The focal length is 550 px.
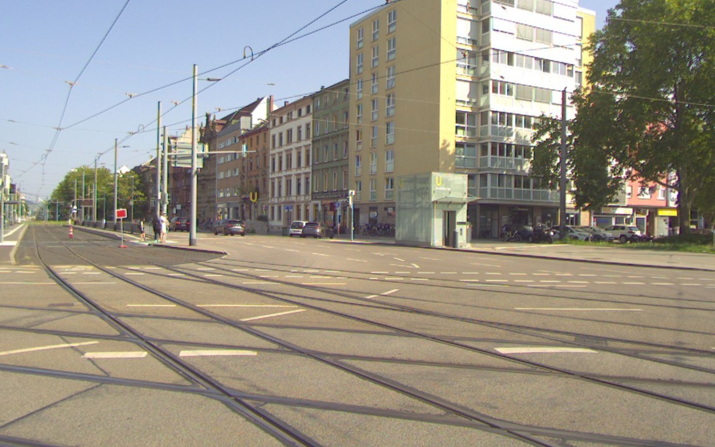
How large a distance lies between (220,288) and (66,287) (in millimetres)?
3053

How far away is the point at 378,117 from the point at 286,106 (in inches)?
919

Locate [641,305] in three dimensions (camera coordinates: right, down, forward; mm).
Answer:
(4821, 1350, 10035)

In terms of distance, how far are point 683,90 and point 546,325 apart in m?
37.3

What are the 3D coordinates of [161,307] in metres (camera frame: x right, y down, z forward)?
(-3.15, 1.30, 8.69)

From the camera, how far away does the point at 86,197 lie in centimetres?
7285

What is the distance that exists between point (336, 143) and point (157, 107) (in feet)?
100

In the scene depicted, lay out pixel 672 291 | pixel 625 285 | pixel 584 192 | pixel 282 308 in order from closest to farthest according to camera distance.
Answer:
pixel 282 308 → pixel 672 291 → pixel 625 285 → pixel 584 192

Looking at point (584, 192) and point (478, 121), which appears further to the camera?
point (478, 121)

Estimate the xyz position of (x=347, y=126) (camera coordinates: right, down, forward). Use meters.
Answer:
(-1.20, -10.55, 62.65)

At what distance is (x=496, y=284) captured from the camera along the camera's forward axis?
43.1 ft

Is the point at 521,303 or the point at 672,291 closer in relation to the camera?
the point at 521,303

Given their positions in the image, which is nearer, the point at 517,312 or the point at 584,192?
the point at 517,312

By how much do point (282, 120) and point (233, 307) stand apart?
70983 millimetres

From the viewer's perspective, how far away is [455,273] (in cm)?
1521

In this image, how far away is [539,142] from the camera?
46738 millimetres

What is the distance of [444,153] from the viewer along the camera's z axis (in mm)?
50425

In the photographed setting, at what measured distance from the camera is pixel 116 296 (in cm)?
957

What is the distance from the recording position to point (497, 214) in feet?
177

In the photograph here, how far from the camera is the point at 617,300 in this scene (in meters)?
10.9

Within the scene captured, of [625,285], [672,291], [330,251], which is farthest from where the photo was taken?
[330,251]

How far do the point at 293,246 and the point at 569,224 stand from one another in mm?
32397

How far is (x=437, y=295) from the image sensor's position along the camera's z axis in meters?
10.8
